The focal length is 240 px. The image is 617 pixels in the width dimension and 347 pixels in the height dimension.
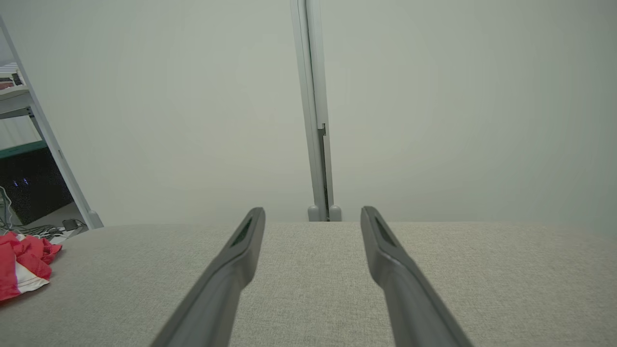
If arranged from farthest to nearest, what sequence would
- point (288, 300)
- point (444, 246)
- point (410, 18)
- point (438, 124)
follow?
point (438, 124) > point (410, 18) > point (444, 246) > point (288, 300)

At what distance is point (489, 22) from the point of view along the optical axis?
516 millimetres

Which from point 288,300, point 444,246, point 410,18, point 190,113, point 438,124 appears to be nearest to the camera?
point 288,300

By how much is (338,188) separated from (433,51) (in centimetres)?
43.4

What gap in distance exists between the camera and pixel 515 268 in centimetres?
28.1

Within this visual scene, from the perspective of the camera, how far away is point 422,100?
23.71 inches

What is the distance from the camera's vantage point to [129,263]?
37.0cm

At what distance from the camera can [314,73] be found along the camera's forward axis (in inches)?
24.87

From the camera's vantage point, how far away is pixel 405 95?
606 mm

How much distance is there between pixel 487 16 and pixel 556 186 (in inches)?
19.07

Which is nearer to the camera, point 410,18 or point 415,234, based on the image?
point 415,234

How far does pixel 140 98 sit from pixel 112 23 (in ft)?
0.712

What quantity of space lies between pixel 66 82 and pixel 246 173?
0.682m

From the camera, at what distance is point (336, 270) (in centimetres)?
30.9

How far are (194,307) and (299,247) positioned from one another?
1.045ft

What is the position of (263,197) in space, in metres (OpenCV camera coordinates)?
(-0.150, 0.082, 0.794)

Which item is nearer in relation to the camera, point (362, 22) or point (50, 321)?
point (50, 321)

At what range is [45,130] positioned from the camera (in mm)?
806

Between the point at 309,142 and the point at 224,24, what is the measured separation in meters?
0.385

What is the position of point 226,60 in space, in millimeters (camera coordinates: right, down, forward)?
(-227, -313, 651)

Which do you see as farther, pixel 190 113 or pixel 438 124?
pixel 190 113

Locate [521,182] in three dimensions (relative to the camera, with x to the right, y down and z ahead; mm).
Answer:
(579, 26, 628)

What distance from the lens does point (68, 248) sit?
1.497ft
